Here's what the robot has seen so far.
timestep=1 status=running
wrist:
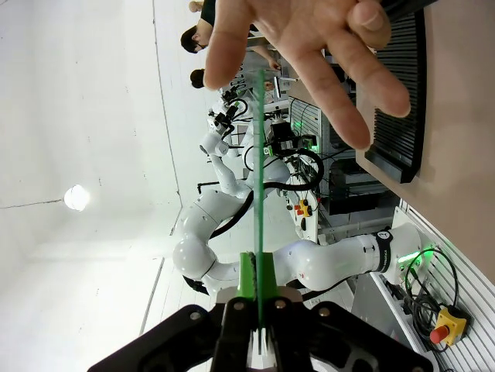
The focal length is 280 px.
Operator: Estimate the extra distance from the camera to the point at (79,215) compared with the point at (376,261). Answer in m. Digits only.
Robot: 4.5
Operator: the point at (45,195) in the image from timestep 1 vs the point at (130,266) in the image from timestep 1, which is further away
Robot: point at (45,195) in the image from timestep 1
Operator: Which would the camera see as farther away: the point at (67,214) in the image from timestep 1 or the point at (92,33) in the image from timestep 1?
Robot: point at (67,214) in the image from timestep 1
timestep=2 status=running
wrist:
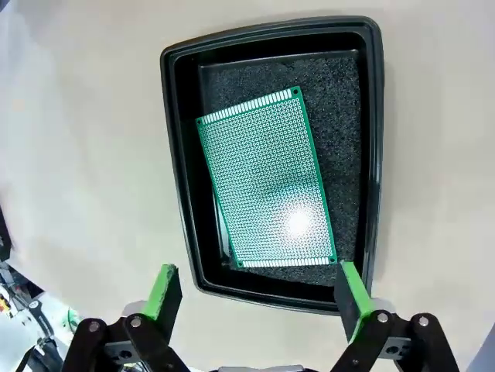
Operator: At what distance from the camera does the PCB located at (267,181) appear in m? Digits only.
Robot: 0.2
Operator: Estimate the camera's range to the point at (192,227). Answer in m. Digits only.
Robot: 0.2
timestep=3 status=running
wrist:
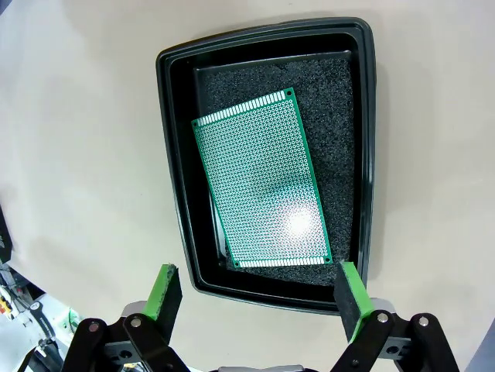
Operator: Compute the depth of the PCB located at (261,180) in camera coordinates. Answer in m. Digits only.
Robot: 0.2
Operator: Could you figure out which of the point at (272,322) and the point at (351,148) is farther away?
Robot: point at (272,322)
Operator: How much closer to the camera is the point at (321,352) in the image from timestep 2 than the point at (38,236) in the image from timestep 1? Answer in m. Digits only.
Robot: 4.2
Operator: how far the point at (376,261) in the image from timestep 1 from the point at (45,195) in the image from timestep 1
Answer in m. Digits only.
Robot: 6.0
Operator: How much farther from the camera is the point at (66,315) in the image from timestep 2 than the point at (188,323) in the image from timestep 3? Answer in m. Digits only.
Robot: 0.4
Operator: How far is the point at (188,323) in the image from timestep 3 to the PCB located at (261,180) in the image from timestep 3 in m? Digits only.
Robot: 0.2
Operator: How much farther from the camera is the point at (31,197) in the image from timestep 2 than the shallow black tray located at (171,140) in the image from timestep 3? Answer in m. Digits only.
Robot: 0.2
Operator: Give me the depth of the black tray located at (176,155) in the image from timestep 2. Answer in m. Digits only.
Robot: 0.2
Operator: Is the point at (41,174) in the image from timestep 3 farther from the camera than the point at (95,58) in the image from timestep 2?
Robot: yes
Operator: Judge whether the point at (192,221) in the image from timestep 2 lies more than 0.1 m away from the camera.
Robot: yes
